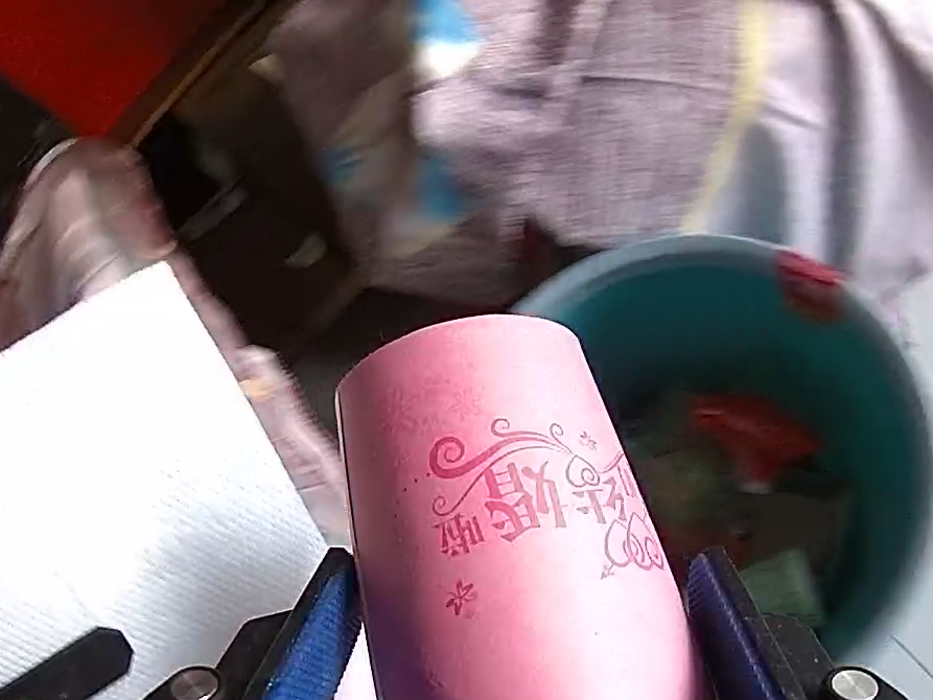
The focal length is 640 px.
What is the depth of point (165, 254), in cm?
40.2
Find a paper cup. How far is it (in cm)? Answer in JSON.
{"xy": [538, 676], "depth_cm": 8.3}
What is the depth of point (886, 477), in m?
0.282
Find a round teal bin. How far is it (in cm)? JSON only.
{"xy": [695, 312], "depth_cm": 33.4}
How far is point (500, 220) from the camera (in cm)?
31.7
